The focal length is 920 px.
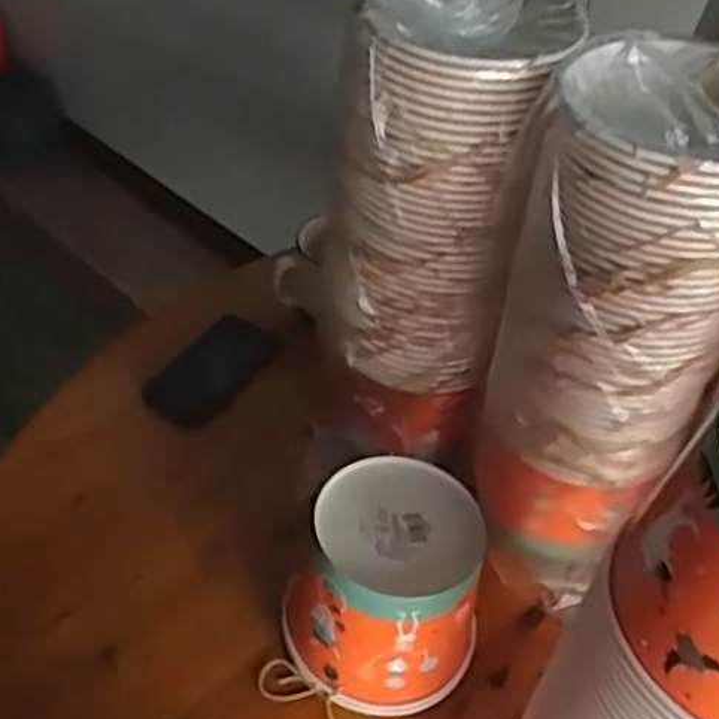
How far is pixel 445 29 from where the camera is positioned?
62.8 centimetres

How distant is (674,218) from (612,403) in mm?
161

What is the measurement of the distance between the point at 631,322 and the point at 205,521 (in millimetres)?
436

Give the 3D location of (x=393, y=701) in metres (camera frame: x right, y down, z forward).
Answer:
(0.026, 0.270, 0.733)

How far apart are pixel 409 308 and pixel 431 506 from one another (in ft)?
0.533

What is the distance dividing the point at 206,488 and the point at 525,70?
49.3cm

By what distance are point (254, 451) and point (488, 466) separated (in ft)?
0.791

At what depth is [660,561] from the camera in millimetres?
474

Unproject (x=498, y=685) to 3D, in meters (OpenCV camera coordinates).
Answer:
(0.116, 0.272, 0.782)

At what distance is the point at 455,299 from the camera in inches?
29.47

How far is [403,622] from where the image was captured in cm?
67.6

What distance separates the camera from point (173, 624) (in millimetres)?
765

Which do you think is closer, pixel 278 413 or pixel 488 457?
pixel 488 457

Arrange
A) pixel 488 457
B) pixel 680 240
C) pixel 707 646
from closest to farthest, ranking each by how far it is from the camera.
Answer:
pixel 707 646
pixel 680 240
pixel 488 457

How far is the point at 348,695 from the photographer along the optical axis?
74.3cm

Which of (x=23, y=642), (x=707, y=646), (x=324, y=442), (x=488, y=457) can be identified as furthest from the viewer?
(x=324, y=442)

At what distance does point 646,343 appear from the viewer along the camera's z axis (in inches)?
25.77

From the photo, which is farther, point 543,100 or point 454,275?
point 454,275

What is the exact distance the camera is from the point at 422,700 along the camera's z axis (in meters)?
0.751

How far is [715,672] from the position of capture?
0.451 m

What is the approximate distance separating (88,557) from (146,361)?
9.71 inches

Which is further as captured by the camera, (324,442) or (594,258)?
(324,442)

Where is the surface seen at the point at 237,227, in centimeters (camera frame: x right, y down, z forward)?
(-34.8, -37.6, 261.3)
